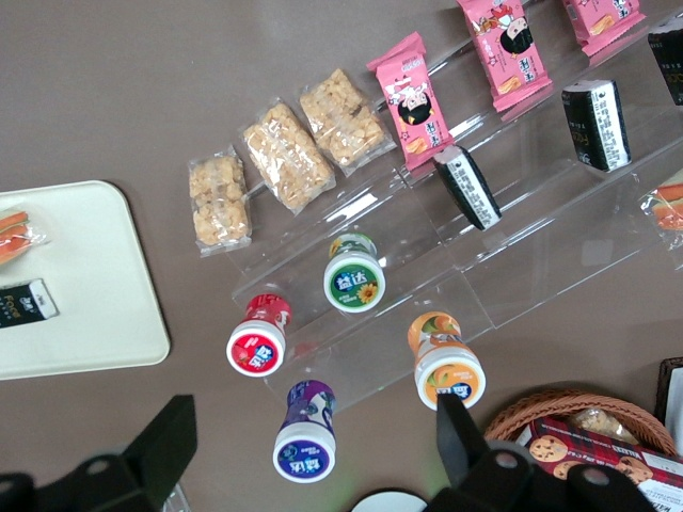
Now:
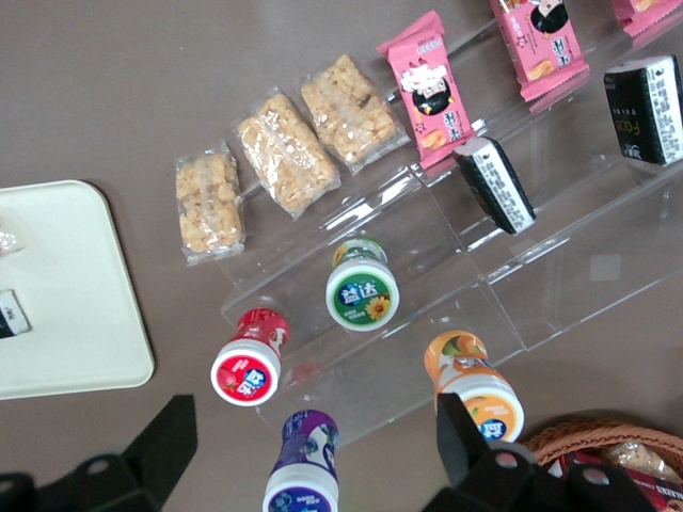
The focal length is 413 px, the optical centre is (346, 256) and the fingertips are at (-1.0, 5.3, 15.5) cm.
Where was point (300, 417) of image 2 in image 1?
[302, 386]
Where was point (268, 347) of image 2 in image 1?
[274, 326]
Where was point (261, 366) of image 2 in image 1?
[270, 343]
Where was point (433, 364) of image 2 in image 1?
[414, 339]
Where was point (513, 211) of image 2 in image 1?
[482, 211]
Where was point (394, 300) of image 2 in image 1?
[381, 286]
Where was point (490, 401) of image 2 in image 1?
[458, 368]
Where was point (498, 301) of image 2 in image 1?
[471, 287]
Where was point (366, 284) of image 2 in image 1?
[358, 273]
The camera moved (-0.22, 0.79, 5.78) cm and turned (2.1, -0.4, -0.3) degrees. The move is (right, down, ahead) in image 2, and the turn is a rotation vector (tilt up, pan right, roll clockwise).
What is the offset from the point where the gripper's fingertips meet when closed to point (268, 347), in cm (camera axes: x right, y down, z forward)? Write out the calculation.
Same point in image 1: (274, 326)
Lens distortion: small
Corrected for the turn = (274, 326) rotated by (-2.1, 0.4, 0.3) degrees = (276, 341)
Shift in x = 276 - 268 = 8 px, too small to triangulate
Depth: about 34.4 cm
Right of the camera = (x - centre x) * depth / focal length = (268 - 346) * 34.4 / 413 = -6.5 cm
Down from the camera = (y - centre y) * depth / focal length = (347 - 256) * 34.4 / 413 = 7.6 cm
From the fingertips = (right, down, depth) - fingertips = (-6.5, 7.6, 34.4) - (-1.0, 5.3, 15.5) = (-5.5, 2.3, 18.9) cm
Between the fingers? no
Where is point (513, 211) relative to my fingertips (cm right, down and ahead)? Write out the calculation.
Same point in image 1: (482, 211)
Lens distortion: small
Corrected for the turn = (482, 211) rotated by (-2.1, 0.4, 0.3) degrees = (485, 227)
Shift in x = 485 - 513 = -28 px
Pixels from centre = 485 - 346 = 139 px
Depth = (focal length * move right - pixels from centre * move ahead) / shift = (413 * (-0.22) - 139 * 5.78) / (-28) = (-90.86 - 803.42) / (-28) = -894.28 / (-28) = 31.9 cm
Right of the camera = (x - centre x) * depth / focal length = (513 - 346) * 31.9 / 413 = 12.9 cm
Down from the camera = (y - centre y) * depth / focal length = (211 - 256) * 31.9 / 413 = -3.5 cm
From the fingertips = (right, down, depth) - fingertips = (12.9, -3.5, 31.9) - (-1.0, 5.3, 15.5) = (13.9, -8.8, 16.4) cm
Between the fingers? no
